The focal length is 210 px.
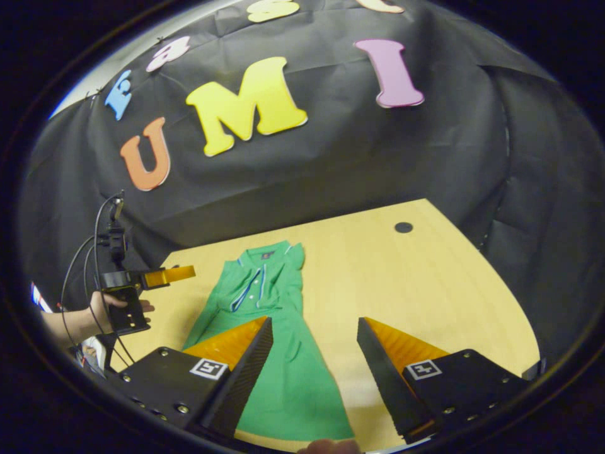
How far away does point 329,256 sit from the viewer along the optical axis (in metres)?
0.501

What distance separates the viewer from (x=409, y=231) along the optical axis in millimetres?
493

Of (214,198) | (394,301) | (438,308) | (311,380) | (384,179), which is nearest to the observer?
(311,380)

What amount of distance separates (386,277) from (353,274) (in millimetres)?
75

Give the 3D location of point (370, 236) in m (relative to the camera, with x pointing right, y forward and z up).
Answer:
(0.186, 0.530, -0.028)

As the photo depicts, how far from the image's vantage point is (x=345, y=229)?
1.955ft

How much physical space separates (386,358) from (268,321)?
0.090 meters

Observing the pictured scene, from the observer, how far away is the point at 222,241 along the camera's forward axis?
2.499ft

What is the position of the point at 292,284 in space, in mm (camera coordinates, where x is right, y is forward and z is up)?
(-25, 441, -146)

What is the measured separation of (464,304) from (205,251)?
2.696ft

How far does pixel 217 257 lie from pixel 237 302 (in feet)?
0.927

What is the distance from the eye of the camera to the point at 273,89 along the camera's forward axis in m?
0.455

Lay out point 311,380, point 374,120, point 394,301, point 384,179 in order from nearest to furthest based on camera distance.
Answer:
point 311,380
point 394,301
point 374,120
point 384,179

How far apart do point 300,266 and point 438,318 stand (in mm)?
339

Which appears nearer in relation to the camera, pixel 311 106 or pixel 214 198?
pixel 311 106

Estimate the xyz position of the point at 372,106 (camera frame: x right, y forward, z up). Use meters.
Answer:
(0.187, 0.448, 0.387)

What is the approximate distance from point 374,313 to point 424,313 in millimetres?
92

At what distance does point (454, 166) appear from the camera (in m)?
0.501

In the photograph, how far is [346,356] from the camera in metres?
0.255

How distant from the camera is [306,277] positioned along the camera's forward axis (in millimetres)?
457

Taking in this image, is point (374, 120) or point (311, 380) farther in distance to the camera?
point (374, 120)

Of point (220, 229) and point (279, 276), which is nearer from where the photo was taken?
point (279, 276)

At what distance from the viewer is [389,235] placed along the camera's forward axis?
0.508m
